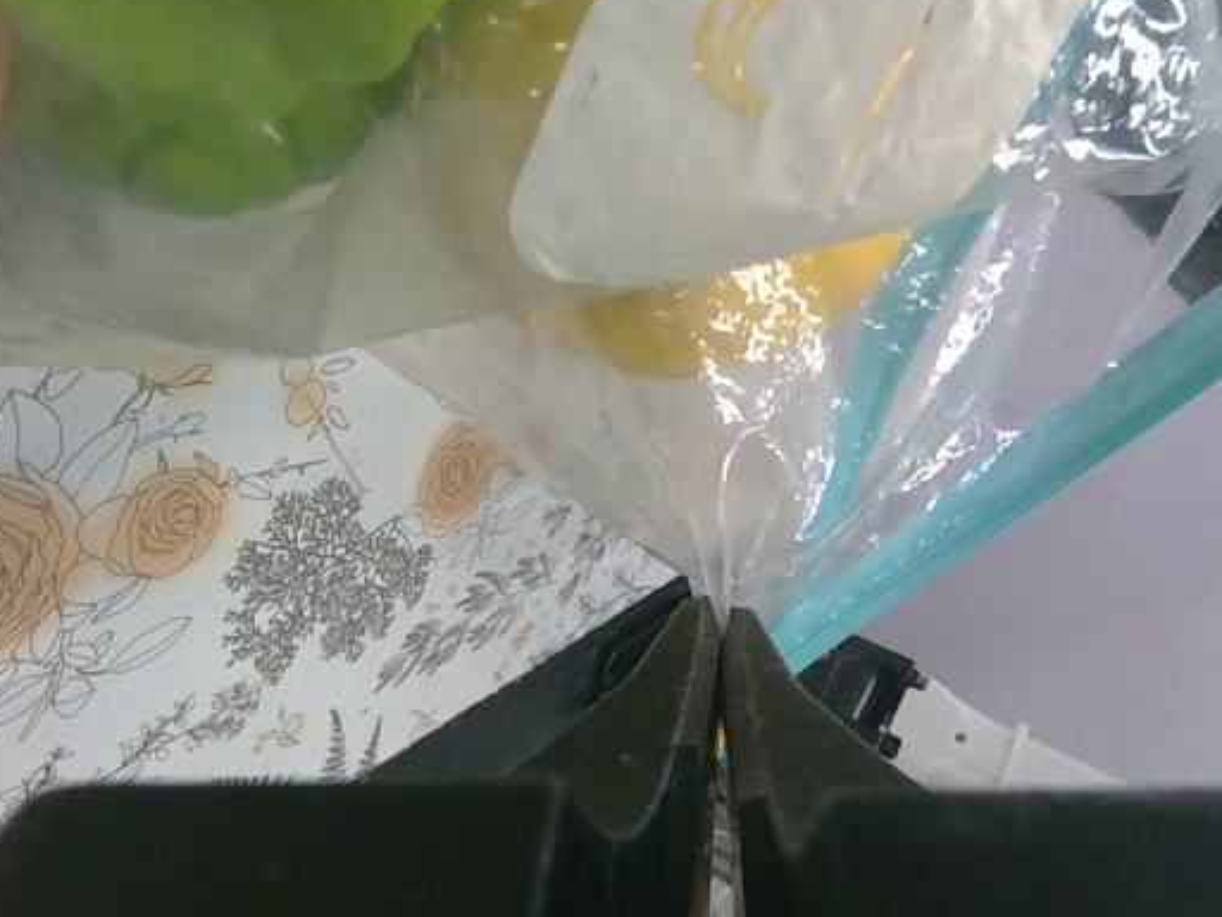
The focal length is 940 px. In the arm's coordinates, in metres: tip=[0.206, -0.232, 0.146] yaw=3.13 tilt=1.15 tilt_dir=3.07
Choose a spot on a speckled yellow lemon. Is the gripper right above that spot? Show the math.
Speckled yellow lemon: pixel (668, 320)
Going straight down, the gripper lands at: (117, 383)
Error right in the image ≈ 0.013 m
Error up in the image ≈ 0.048 m
Image right, in the arm's axes = (cos(yaw), sin(yaw)) = (cos(3.13), sin(3.13)) = (-1.000, 0.012)
Image up, in the arm's axes = (-sin(yaw), cos(yaw)) = (-0.012, -1.000)
Move = error right × image right + error up × image up = 0.013 × (-1.000, 0.012) + 0.048 × (-0.012, -1.000) = (-0.014, -0.048) m
Target = tip + move = (0.206, -0.232) + (-0.014, -0.048) = (0.192, -0.280) m
Length of the move = √((-0.014)² + (-0.048)²) = 0.050 m
Lined up (within 0.02 m)? 0.050 ≥ 0.02, so no
